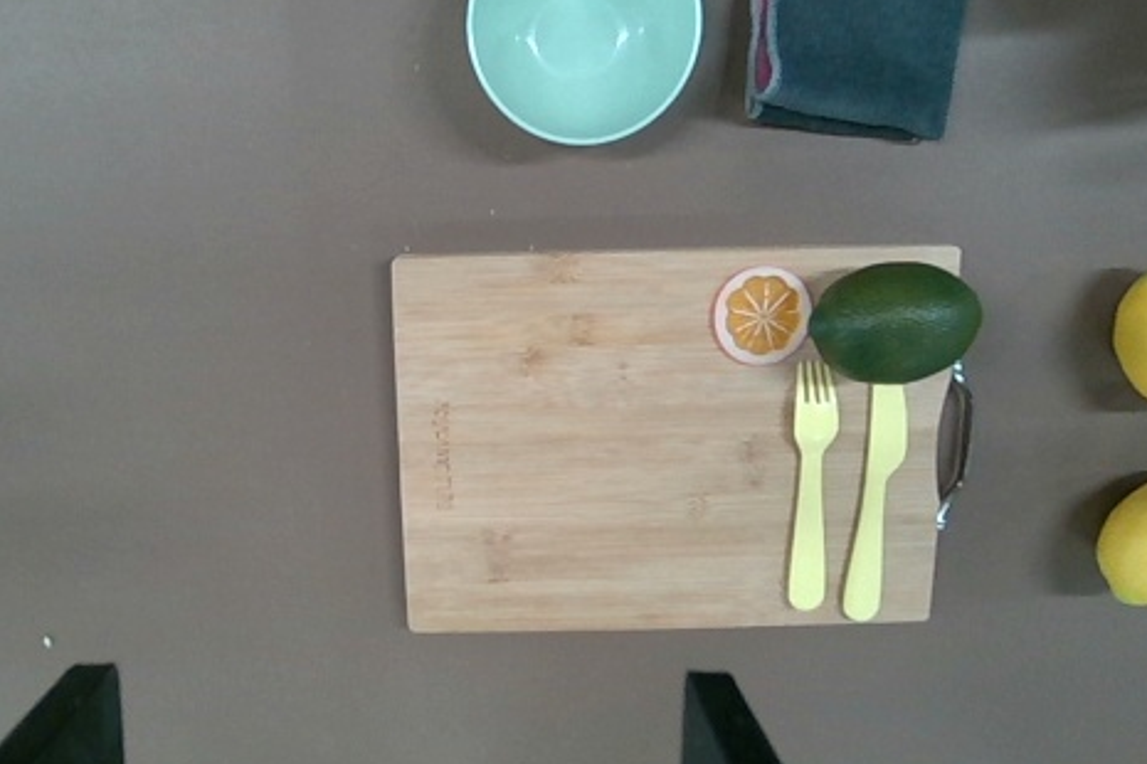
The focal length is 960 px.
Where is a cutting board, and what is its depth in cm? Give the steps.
Position in the image: (645, 452)
Endpoints: (674, 249), (681, 626)
Size in the image = √((681 - 674)² + (626 - 249)²) = 377 px
Actual size ≈ 23.7 cm
Distance from the camera = focal length × actual size / size in the image = 960 × 23.7 / 377 = 60.4 cm
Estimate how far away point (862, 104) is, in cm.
52.0
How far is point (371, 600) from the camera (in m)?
0.612
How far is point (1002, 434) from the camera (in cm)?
58.2
